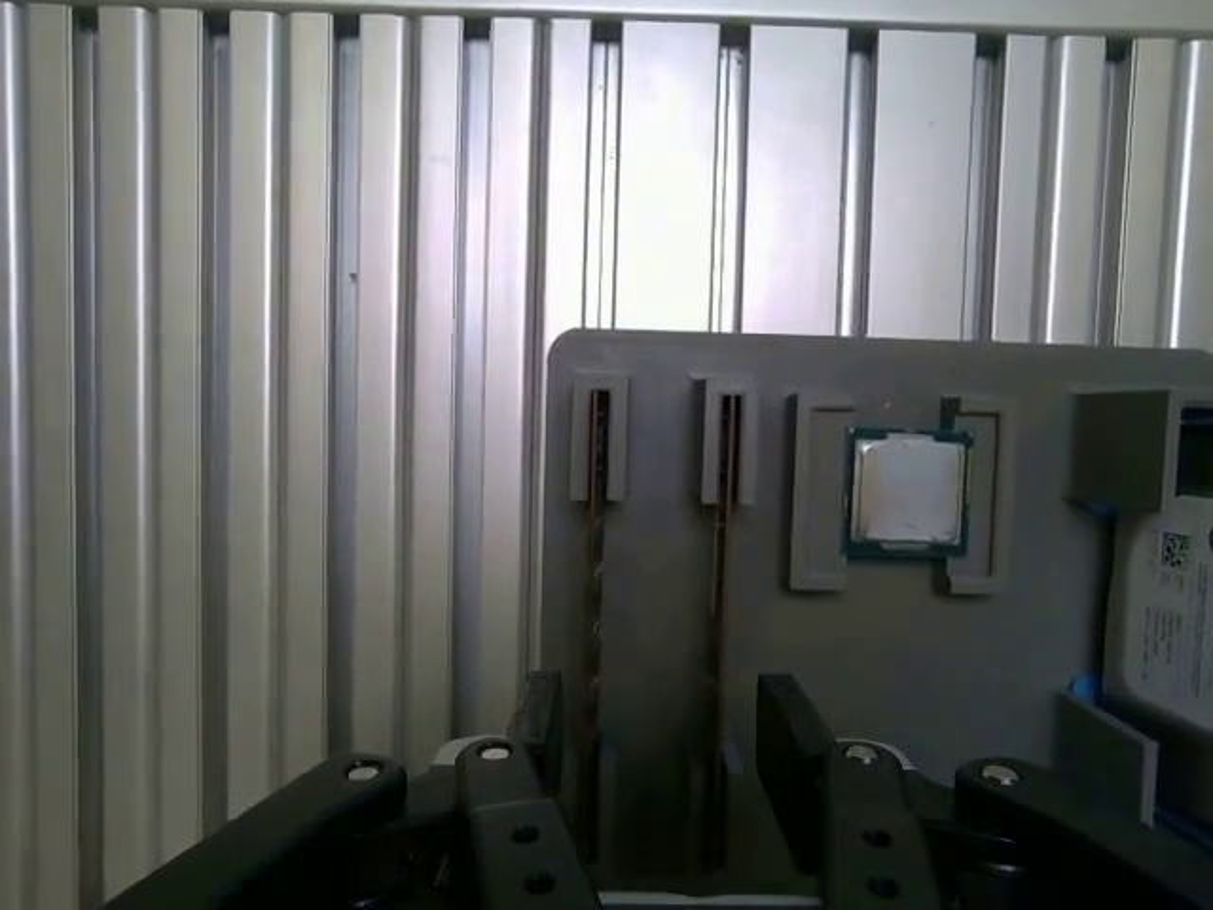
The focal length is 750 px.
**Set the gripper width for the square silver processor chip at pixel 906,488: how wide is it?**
3.3 cm

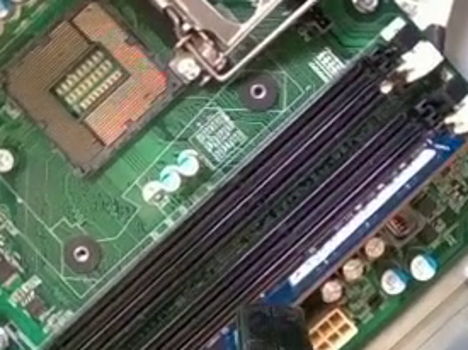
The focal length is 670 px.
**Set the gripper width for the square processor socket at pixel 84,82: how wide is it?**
3.9 cm

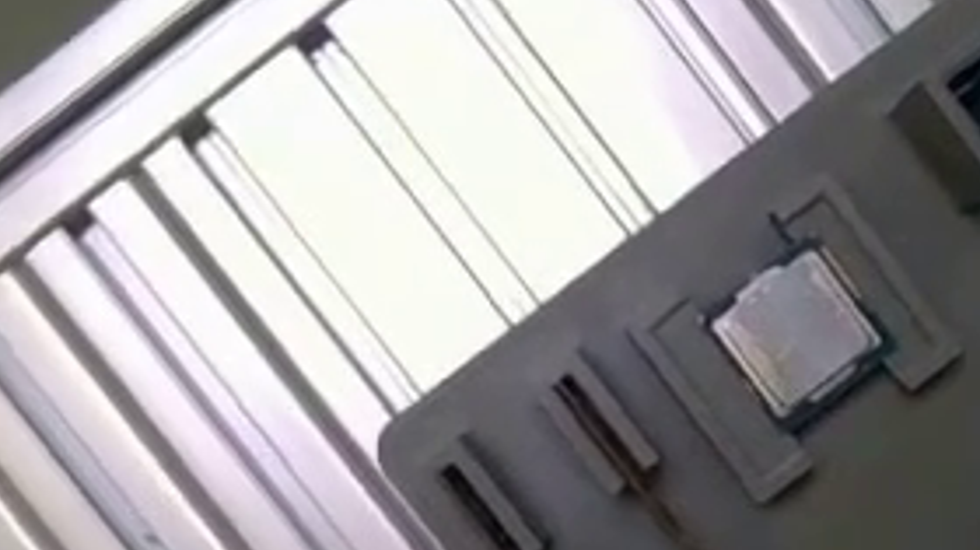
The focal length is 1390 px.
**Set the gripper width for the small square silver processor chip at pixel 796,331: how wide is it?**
3.3 cm

